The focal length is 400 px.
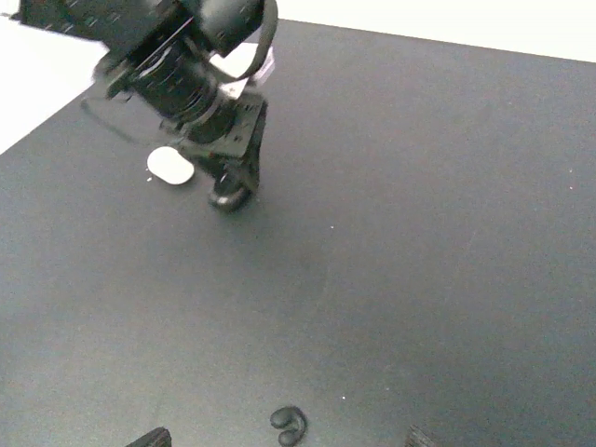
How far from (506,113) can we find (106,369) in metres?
0.503

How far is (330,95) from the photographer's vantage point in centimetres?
54.7

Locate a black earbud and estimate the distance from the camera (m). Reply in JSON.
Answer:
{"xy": [288, 426], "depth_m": 0.301}

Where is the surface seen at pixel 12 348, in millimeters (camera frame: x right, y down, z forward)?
(-278, 122, 375)

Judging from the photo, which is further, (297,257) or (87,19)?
(297,257)

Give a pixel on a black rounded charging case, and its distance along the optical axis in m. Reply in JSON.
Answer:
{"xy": [228, 198], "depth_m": 0.434}

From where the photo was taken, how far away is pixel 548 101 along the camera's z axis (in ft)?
1.576

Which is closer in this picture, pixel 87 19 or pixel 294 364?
pixel 87 19

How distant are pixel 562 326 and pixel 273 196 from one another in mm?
288

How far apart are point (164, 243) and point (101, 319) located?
0.099 metres

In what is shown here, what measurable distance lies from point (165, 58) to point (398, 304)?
0.877 ft

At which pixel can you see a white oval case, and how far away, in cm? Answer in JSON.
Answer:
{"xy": [170, 166], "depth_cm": 48.0}

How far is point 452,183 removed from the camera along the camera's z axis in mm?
424

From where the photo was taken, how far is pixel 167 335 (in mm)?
361

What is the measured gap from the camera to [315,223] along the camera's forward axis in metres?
0.418

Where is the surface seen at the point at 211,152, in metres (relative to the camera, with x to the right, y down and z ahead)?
(-0.080, -0.065, 0.368)

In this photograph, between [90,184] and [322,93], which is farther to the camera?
[322,93]

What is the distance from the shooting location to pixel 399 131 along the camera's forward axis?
48.4 centimetres

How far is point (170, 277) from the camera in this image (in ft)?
1.315

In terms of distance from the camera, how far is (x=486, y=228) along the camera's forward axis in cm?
38.6
